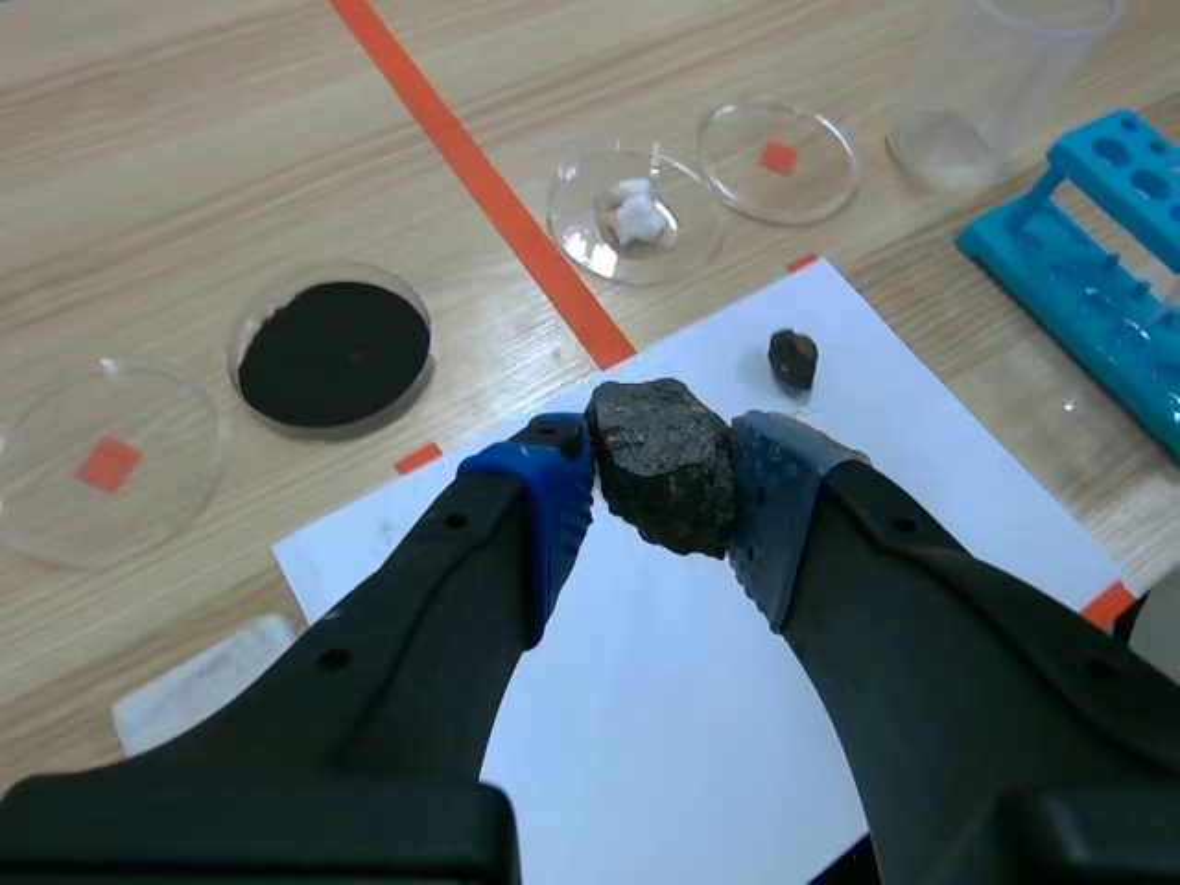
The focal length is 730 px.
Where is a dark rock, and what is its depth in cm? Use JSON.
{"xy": [660, 452], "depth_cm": 14.6}
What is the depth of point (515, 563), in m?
0.116
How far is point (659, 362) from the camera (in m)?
0.339
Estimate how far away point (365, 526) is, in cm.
29.3
